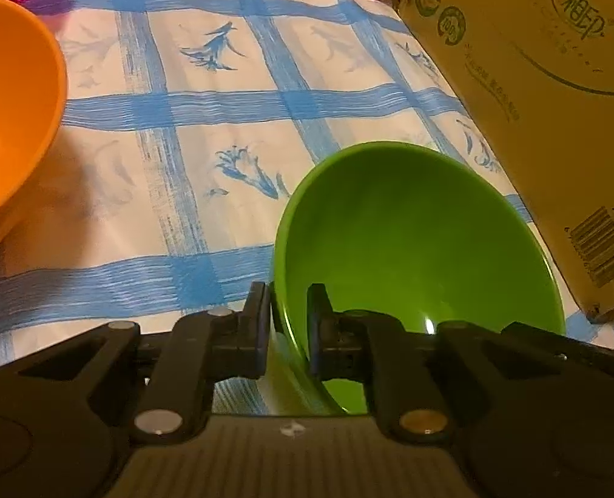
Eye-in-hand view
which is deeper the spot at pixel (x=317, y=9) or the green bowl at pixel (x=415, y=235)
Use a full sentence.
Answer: Given the spot at pixel (x=317, y=9) and the green bowl at pixel (x=415, y=235), the farther one from the lens is the spot at pixel (x=317, y=9).
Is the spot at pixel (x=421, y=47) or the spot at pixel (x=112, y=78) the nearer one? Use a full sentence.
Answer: Of the spot at pixel (x=421, y=47) and the spot at pixel (x=112, y=78), the camera is closer to the spot at pixel (x=112, y=78).
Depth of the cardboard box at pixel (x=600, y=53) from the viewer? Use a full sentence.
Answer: The cardboard box at pixel (x=600, y=53) has a depth from the camera of 26.8 centimeters.
